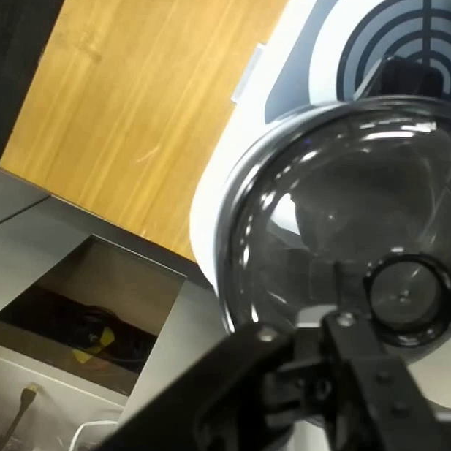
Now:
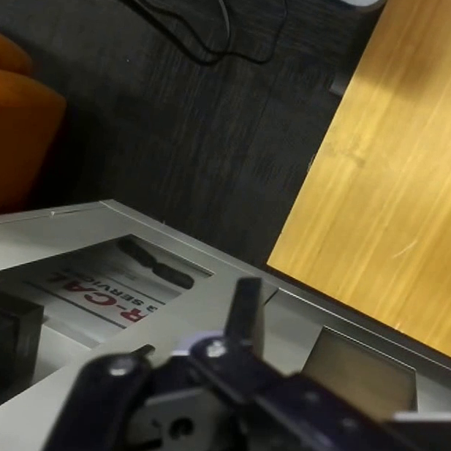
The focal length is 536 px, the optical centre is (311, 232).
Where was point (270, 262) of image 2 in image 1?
[2, 164]
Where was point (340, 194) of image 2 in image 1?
[75, 91]
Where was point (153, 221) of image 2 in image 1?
out of view
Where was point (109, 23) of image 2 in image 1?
out of view
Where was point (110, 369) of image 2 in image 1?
on the gripper
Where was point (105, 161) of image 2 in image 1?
out of view
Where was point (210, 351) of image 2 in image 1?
on the gripper
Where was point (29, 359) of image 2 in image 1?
out of view
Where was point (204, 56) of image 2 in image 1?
out of view
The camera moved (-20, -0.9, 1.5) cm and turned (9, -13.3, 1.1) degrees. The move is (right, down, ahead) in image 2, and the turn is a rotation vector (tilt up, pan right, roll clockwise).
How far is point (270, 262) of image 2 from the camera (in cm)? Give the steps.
In image 1: (2, 164)
Lens distortion: small
With the camera's turn undone = (2, 164) rotated by (-9, 13.3, -1.1) degrees = (152, 256)
Parallax in x = 152 - 270 = -118 px
Pixels from centre = 152 - 311 = -159 px
Depth = (focal length * move right - pixels from centre * move ahead) / parallax = (536 * (-20) - (-159) * 1.5) / (-118) = (-10720 - (-238.5)) / (-118) = -10481.5 / (-118) = 88.8 cm
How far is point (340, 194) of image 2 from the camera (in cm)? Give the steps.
In image 1: (75, 91)
Lens distortion: small
With the camera's turn undone = (75, 91) rotated by (-9, 13.3, -1.1) degrees = (215, 188)
Parallax in x = 215 - 340 = -125 px
Pixels from centre = 215 - 311 = -96 px
Depth = (focal length * move right - pixels from centre * move ahead) / parallax = (536 * (-20) - (-96) * 1.5) / (-125) = (-10720 - (-144)) / (-125) = -10576 / (-125) = 84.6 cm
